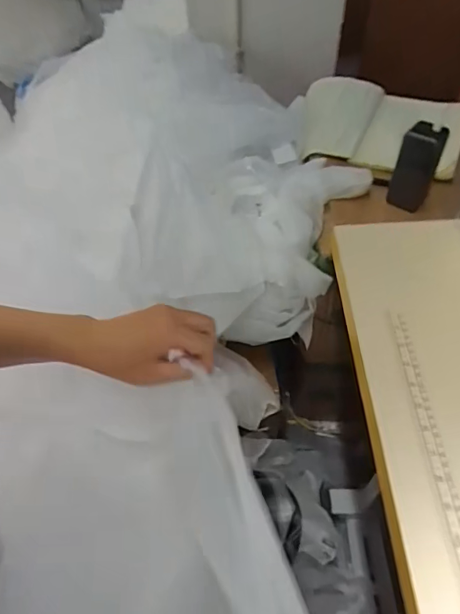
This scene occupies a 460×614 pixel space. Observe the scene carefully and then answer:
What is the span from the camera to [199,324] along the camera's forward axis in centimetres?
41.9

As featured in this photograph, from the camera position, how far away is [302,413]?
1.252 m

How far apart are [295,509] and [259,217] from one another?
473 mm

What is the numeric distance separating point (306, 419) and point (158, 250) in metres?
0.719

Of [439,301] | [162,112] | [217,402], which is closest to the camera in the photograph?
[217,402]

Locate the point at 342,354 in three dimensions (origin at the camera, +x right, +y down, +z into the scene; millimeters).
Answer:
(231, 99, 910)

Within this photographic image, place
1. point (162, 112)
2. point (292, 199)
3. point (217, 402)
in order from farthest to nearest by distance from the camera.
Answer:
point (162, 112), point (292, 199), point (217, 402)

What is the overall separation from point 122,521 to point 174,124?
69.0cm

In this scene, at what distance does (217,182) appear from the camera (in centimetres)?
78.9

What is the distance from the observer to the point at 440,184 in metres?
0.808

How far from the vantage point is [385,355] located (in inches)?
27.51

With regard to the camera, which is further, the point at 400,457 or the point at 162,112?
the point at 162,112

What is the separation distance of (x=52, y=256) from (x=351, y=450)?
34.52 inches

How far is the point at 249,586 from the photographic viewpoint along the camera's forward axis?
0.282m

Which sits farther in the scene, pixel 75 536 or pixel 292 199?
pixel 292 199

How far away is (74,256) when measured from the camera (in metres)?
0.796

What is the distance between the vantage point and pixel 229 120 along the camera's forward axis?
0.836m

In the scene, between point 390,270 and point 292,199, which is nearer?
point 390,270

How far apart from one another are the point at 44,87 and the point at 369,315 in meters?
0.975

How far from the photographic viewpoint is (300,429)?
1.238m

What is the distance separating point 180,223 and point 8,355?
42.6 centimetres

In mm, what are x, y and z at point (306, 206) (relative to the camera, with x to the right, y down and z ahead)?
(126, -165, 725)

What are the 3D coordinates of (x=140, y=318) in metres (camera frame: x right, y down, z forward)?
(-0.083, 0.011, 0.406)
